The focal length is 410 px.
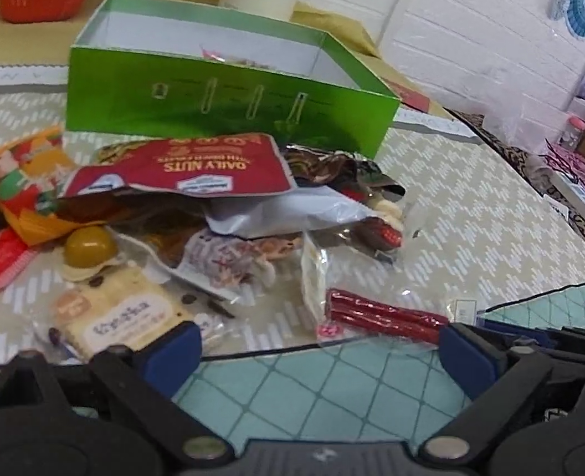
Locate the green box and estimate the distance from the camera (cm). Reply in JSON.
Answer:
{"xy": [227, 91], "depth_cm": 29.4}

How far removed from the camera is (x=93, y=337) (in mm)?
153

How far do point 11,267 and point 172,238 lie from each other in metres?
0.089

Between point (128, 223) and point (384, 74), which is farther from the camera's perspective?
point (384, 74)

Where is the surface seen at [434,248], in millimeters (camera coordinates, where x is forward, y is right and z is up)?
(305, 109, -8)

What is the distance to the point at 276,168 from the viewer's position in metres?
0.228

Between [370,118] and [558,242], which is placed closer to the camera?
[370,118]

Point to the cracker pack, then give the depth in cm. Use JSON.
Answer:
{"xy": [122, 324], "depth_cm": 16.4}

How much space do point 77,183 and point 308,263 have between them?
0.137 meters

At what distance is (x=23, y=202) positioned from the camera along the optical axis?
0.184 m

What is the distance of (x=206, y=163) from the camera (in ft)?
0.743

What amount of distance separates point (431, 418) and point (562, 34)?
126.7cm

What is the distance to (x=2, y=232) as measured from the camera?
0.187m

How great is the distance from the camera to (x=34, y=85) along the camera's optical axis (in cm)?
31.2

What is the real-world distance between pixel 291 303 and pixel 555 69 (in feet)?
4.223

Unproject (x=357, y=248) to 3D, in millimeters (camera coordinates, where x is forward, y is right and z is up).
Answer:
(276, 43, -7)

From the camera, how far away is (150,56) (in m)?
0.257

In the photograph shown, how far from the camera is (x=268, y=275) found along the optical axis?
0.215 m

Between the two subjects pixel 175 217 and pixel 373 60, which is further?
pixel 373 60
